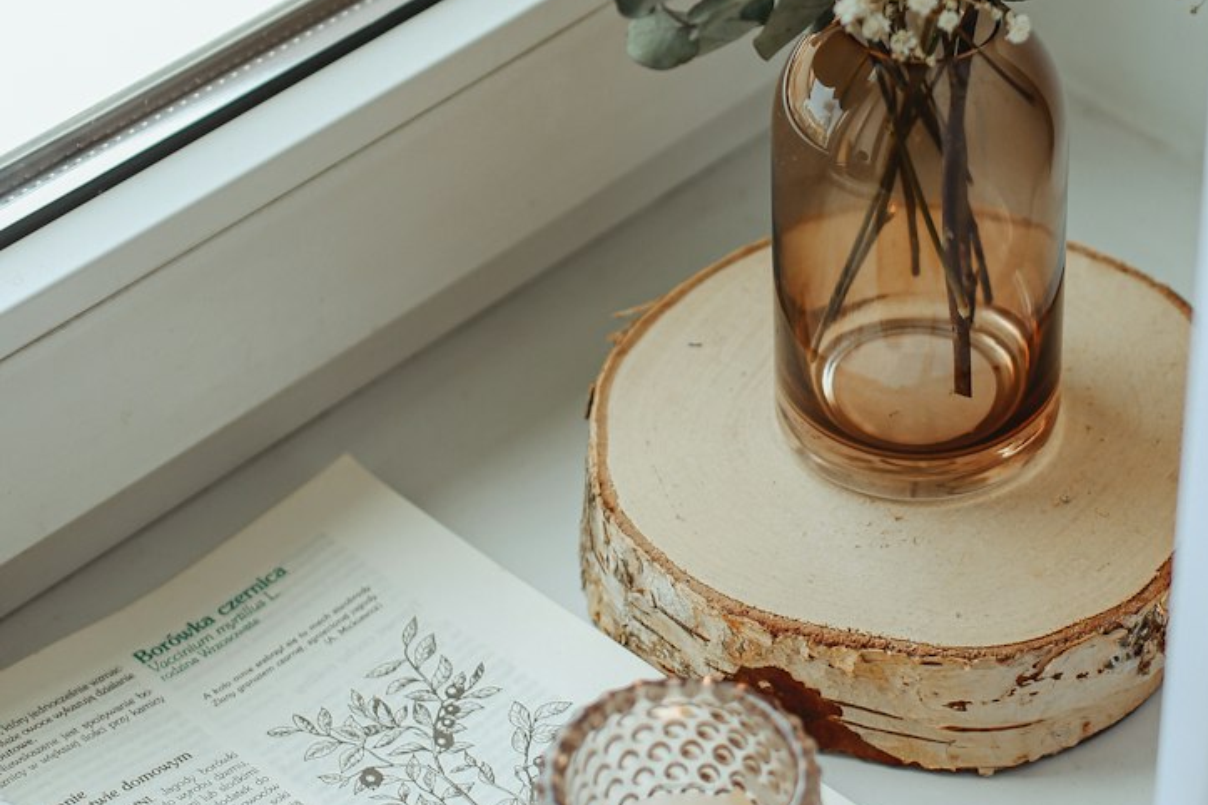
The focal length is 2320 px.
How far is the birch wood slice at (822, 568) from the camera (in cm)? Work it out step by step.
Edges: (580, 510), (1177, 507)
Physical size: about 23.1 cm
Size in the image = sqrt((1177 - 580)^2 + (510 - 507)^2) = 597 px
Depth = focal length * physical size / size in the image = 2320 * 23.1 / 597 = 89.8 cm
